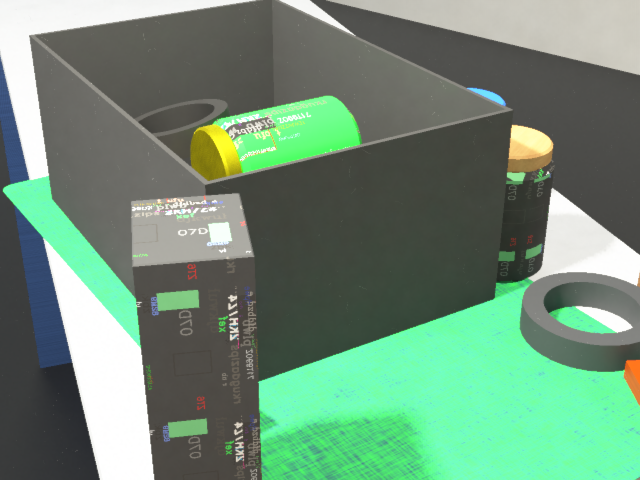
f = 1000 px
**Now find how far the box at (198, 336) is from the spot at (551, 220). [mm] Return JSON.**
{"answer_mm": 545}

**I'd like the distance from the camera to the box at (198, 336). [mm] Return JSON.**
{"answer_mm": 519}

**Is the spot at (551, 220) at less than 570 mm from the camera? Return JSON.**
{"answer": false}

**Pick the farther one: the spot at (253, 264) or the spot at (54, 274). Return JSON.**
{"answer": "spot at (54, 274)"}

